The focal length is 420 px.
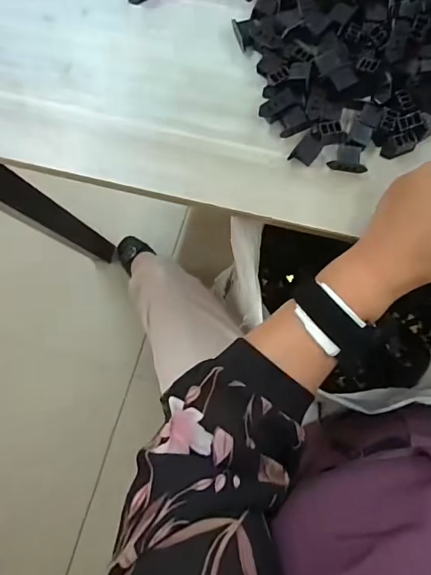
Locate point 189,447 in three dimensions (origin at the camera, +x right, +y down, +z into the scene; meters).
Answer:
(-0.014, 0.100, 0.281)

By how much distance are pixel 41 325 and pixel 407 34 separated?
33.54 inches

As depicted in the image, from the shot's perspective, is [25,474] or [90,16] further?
[25,474]

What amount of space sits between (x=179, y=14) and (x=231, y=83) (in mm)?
85

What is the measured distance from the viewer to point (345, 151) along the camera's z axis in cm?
32.6

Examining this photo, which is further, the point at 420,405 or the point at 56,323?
the point at 56,323

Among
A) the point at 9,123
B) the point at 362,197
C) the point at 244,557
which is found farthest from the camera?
the point at 9,123

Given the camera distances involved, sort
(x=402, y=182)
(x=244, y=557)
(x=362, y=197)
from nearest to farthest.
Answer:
(x=244, y=557), (x=402, y=182), (x=362, y=197)

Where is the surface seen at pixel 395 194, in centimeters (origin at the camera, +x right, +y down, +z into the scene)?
(12.9, -6.6, 27.9)

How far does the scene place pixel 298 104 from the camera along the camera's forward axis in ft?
1.09

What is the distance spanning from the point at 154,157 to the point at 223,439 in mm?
230

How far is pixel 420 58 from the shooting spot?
311 mm

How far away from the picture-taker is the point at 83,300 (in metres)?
0.95

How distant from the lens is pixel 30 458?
964mm

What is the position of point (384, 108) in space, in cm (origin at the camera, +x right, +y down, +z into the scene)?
(14.1, -15.0, 32.2)

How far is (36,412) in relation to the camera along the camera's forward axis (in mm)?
946

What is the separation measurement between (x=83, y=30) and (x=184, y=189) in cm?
17.5

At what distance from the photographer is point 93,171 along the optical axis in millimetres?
353

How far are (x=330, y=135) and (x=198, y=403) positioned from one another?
22.9 centimetres

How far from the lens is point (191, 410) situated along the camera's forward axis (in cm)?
29.1

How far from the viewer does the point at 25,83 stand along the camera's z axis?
0.37 meters

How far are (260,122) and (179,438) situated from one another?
0.25m
